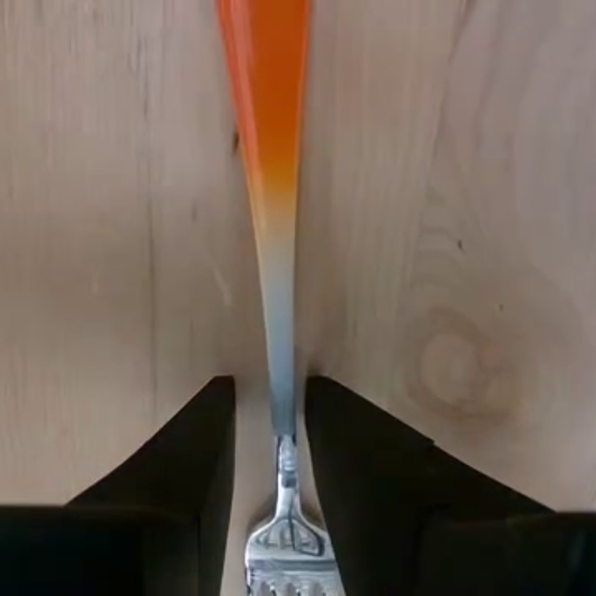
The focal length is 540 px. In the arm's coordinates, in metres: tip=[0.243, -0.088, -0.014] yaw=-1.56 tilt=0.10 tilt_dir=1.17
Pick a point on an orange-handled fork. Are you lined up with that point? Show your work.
Orange-handled fork: pixel (277, 333)
Spot straight below the gripper: (269, 396)
Offset right in the image ≈ 0.000 m
Offset up in the image ≈ 0.016 m
Image right, in the arm's axes = (cos(yaw), sin(yaw)) = (cos(-1.56), sin(-1.56)) = (0.011, -1.000)
Image up, in the arm's axes = (-sin(yaw), cos(yaw)) = (1.000, 0.011)
Move = offset right × image right + offset up × image up = 0.000 × (0.011, -1.000) + 0.016 × (1.000, 0.011) = (0.016, 0.000) m
New position = tip + move = (0.243, -0.088) + (0.016, 0.000) = (0.259, -0.088) m
Length of the move = √(0.016² + 0.000²) = 0.016 m
Lined up (within 0.02 m)? 0.016 < 0.02, so yes
